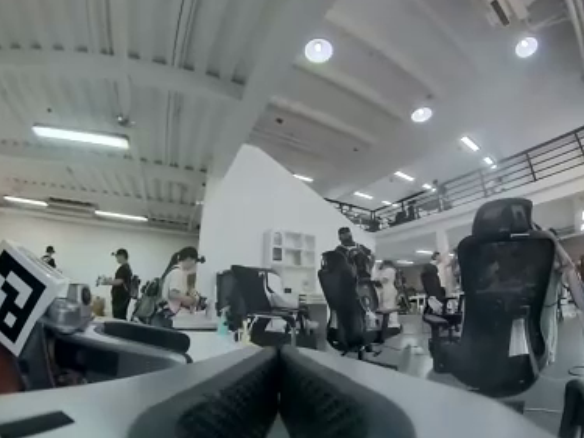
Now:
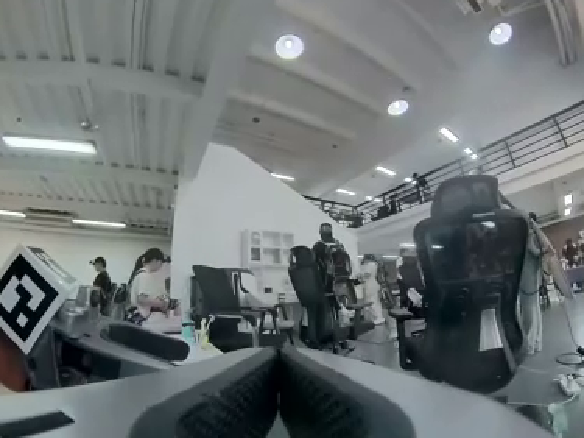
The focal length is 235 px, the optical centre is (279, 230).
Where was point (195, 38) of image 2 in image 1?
[240, 41]
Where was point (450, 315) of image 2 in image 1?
[484, 324]
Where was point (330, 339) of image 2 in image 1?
[359, 342]
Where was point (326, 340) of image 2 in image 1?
[354, 343]
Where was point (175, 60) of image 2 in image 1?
[217, 61]
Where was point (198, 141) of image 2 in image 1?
[232, 141]
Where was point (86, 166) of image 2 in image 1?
[114, 159]
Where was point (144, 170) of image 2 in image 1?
[172, 167]
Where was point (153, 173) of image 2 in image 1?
[181, 170]
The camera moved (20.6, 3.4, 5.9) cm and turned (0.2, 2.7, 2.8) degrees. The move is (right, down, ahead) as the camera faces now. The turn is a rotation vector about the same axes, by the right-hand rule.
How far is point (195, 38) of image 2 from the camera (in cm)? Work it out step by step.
In image 1: (240, 41)
Lens distortion: too large to triangulate
Depth ≈ 150.5 cm
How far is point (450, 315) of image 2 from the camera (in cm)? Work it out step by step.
In image 1: (484, 324)
Lens distortion: too large to triangulate
Depth ≈ 80.4 cm
